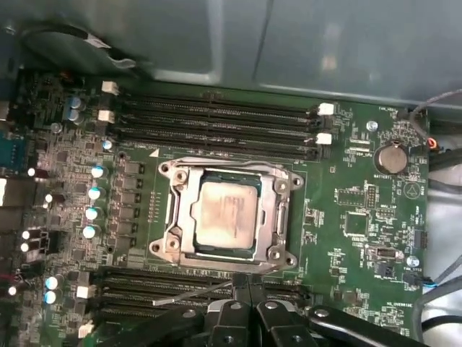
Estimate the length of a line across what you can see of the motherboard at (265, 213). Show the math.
Physical size ~ 28.0 cm
Edges: (31, 208), (424, 217)
Size in pixels = sqrt((424 - 31)**2 + (217 - 208)**2) = 393 px
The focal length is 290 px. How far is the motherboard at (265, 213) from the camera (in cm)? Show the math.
Depth = focal length * physical size / size in pixels = 290 * 28.0 / 393 = 20.7 cm
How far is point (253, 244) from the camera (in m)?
0.195
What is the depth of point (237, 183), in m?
0.197
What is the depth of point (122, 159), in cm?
20.3
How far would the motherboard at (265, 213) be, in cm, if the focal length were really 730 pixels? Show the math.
Depth = focal length * physical size / size in pixels = 730 * 28.0 / 393 = 52.0 cm
